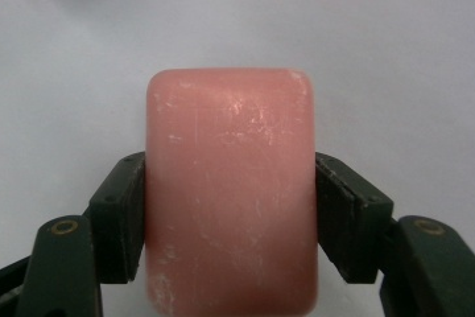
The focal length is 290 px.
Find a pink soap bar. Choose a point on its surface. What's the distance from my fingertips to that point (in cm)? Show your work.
Where the fingertips would meet: pixel (226, 175), depth ≈ 11.2 cm
Pink soap bar: pixel (230, 219), depth ≈ 8.1 cm
Ahead = object depth - fingertip depth = 8.1 - 11.2 = -3.1 cm
Right of the fingertips ≈ -0.1 cm
Down from the fingertips ≈ 1.1 cm
Straight-line distance = √(ahead² + right² + down²) = √((-3.1)² + (-0.1)² + 1.1²) = 3.3 cm
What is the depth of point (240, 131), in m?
0.081
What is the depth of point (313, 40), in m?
0.134
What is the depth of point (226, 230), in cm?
8.1
